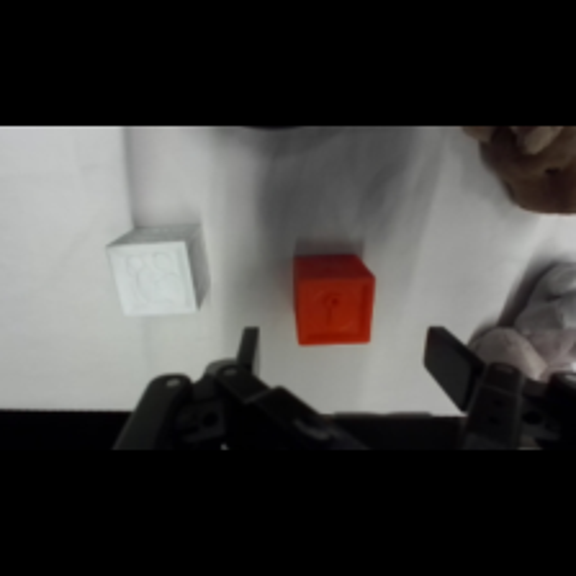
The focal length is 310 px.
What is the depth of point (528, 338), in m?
0.277
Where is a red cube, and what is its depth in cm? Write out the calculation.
Position in the image: (333, 294)
Opposite edges: (297, 299), (374, 299)
Span in the image = 374 - 297 = 77 px
True span ≈ 5.7 cm
Distance = focal length · true span / span in the image = 310 · 5.7 / 77 = 22.9 cm
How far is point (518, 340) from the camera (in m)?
0.275
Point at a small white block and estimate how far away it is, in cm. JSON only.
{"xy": [158, 271], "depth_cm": 22.4}
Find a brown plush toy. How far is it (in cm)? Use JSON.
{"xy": [536, 165], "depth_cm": 20.4}
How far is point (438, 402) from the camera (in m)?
0.337
